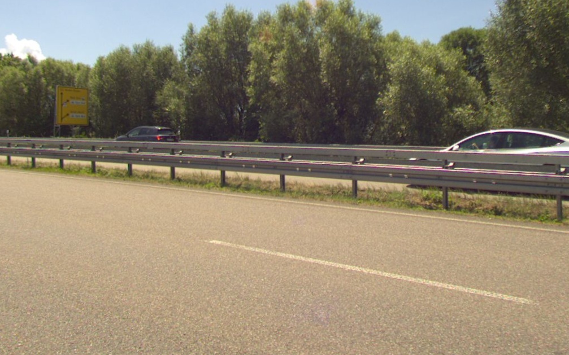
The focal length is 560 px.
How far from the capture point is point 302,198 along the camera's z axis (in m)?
11.8

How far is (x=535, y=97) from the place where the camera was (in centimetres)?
2732

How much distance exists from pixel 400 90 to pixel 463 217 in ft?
69.0

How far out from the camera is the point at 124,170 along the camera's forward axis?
1862 centimetres

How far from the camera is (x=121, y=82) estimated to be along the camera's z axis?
169ft

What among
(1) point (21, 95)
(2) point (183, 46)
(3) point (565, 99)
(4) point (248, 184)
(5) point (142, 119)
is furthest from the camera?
(1) point (21, 95)

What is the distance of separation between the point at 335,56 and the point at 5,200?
72.0ft

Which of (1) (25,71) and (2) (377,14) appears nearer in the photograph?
(2) (377,14)

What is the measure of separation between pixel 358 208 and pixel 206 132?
30.5m

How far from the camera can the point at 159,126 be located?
155ft

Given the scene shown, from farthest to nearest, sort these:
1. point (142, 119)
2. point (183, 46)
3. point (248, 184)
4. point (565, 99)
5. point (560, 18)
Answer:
point (142, 119)
point (183, 46)
point (565, 99)
point (560, 18)
point (248, 184)

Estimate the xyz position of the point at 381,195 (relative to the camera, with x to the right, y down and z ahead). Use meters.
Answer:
(2.05, 0.35, 12.07)

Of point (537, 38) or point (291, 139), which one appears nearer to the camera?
point (537, 38)

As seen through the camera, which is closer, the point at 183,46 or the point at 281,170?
the point at 281,170

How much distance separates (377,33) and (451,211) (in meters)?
25.2

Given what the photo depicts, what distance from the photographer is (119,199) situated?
11.7 metres

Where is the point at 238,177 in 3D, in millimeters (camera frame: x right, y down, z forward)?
(-1255, -14, 15269)

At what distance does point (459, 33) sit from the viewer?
4344 centimetres

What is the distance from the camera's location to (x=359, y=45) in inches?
1281

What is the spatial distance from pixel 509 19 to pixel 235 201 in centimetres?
2167

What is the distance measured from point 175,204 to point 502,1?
23459mm

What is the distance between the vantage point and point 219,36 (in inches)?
1568

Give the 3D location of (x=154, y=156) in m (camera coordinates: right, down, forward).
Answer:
(-3.64, -0.59, 15.70)
